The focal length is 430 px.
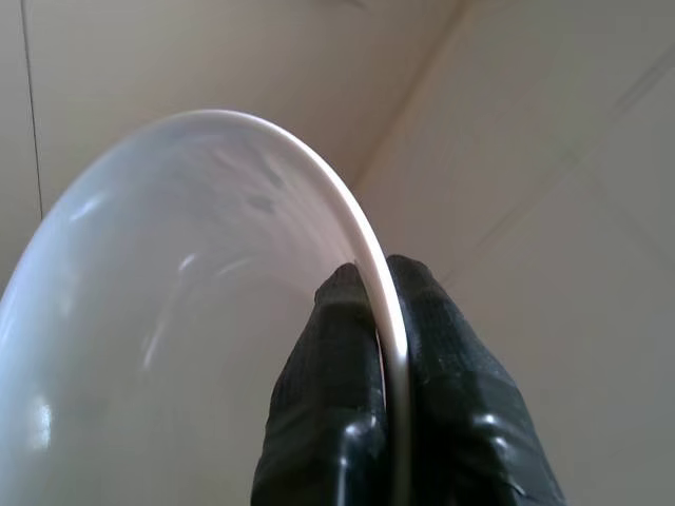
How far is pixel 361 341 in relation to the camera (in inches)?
2.44

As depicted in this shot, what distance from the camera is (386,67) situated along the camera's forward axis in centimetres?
96.4

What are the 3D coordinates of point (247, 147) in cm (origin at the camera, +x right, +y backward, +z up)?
(-2.2, -10.8, 2.5)

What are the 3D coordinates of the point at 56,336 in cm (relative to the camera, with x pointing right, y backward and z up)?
(-9.6, -14.6, -3.1)

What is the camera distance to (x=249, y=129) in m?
0.10

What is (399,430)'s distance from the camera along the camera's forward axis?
6.1 centimetres

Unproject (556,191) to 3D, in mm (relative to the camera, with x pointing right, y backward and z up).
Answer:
(424, -817, 109)

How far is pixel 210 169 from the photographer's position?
0.403 feet

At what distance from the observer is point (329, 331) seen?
2.51 inches

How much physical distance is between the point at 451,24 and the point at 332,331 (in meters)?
1.04

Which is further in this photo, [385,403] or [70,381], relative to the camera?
[70,381]

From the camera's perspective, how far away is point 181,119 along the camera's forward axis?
0.386ft

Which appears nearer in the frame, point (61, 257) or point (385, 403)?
point (385, 403)

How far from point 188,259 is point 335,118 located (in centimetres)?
92.9

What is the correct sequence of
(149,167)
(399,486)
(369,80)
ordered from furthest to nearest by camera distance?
(369,80), (149,167), (399,486)

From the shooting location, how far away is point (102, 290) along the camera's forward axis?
14.8 centimetres

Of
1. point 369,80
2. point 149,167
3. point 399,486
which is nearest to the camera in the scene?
point 399,486

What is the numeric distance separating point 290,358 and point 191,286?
0.293 feet

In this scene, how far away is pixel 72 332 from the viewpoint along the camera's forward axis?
0.483 ft

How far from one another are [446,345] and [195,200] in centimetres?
9.7

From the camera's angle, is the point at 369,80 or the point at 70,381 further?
the point at 369,80

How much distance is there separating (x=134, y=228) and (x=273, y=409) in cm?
10.4

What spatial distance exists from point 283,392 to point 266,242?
2.73 inches
